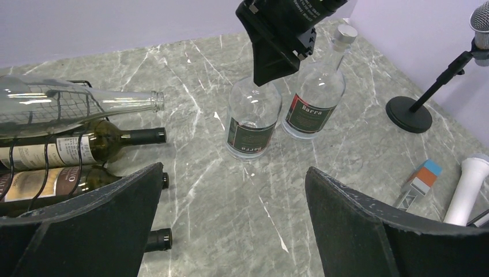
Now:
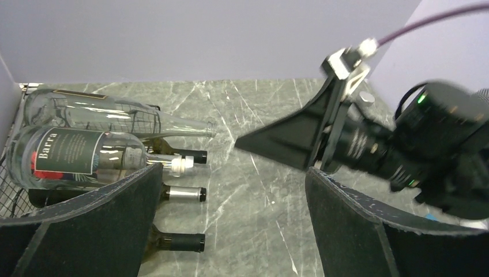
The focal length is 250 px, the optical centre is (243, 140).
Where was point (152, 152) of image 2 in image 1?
[94, 139]
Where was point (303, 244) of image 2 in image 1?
[291, 217]
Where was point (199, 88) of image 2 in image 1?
[154, 54]
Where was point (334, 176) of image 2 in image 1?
[320, 134]
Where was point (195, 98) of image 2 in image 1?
[149, 67]
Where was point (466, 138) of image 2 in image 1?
moved
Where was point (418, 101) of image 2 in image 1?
moved
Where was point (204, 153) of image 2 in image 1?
[162, 130]
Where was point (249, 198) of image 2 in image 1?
[225, 174]
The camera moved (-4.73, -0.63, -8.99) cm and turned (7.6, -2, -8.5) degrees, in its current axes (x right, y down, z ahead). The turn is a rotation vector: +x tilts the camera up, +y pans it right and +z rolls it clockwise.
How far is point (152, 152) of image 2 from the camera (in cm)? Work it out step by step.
Match in image 1: (94, 139)
Lens distortion: small
Without the rotation = (94, 139) rotated by (-7.6, 2, 8.5) degrees = (105, 151)
Disparity in x = 105 - 152 = -47 px
Pixels from centre = 105 - 243 = -138 px
Depth = (focal length × move right - pixels from centre × move ahead) / disparity = (250 × (-4.73) - (-138) × (-8.99)) / (-47) = (-1182.5 - 1240.62) / (-47) = -2423.12 / (-47) = 51.6 cm
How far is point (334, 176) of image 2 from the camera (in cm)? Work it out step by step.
Match in image 1: (320, 134)
Lens distortion: small
Without the rotation = (320, 134) rotated by (-7.6, 2, 8.5) degrees = (328, 180)
Disparity in x = 328 - 334 = -6 px, too small to triangulate
Depth ≈ 64.9 cm
